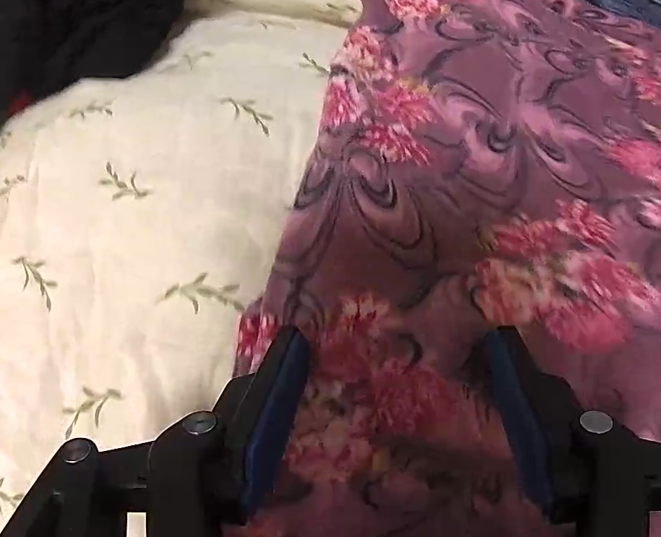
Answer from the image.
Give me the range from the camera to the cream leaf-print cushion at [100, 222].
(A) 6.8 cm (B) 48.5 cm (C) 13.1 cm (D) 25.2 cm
(C)
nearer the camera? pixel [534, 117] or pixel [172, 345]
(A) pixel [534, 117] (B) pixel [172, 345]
(B)
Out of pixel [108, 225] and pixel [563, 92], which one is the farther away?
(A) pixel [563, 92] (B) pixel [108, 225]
(A)
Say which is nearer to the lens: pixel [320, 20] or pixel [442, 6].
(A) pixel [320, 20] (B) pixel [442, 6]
(B)
